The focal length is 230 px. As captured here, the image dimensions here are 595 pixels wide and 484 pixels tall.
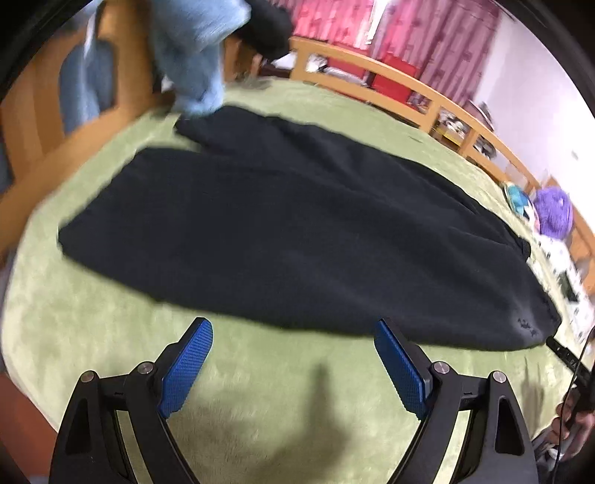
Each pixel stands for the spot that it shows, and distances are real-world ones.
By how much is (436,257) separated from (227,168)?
0.288 meters

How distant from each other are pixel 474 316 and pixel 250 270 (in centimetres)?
27.0

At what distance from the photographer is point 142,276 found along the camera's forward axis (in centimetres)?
15.6

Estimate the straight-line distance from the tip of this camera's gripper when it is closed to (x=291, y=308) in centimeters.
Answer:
4.1

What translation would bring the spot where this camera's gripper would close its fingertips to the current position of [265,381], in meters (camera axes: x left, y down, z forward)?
(0.019, 0.048, 0.009)

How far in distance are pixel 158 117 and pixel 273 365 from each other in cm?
50.6

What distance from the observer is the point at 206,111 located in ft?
1.272

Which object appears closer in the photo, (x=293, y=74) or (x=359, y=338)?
(x=359, y=338)

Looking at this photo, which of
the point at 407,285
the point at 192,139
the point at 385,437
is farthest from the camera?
the point at 192,139

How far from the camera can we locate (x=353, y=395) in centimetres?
14.4

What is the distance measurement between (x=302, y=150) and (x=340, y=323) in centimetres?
29.4

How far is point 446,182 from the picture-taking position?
416mm

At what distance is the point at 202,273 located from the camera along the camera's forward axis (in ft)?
0.574

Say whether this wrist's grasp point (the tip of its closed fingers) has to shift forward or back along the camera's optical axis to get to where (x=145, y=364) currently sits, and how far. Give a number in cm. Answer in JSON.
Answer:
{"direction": "back", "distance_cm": 6.2}

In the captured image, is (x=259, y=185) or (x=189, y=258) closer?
(x=189, y=258)

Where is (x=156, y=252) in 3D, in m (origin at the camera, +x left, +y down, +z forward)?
(0.118, -0.006, 0.171)

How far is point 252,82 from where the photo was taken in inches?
28.06

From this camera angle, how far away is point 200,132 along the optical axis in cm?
31.2

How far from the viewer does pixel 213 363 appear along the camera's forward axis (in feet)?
0.451

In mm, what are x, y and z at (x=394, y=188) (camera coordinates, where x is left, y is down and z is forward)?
(-174, -121, 356)

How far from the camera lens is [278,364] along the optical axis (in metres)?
0.149

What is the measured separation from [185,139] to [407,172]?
422 millimetres

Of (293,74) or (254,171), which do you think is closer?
(254,171)

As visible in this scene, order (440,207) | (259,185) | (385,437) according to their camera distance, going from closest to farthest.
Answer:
(385,437), (259,185), (440,207)

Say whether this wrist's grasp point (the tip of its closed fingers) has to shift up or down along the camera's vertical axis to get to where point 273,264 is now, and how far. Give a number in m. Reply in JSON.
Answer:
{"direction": "up", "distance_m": 0.030}

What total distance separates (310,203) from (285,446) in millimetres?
233

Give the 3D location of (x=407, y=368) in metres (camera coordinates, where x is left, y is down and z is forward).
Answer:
(-0.044, 0.043, 0.074)
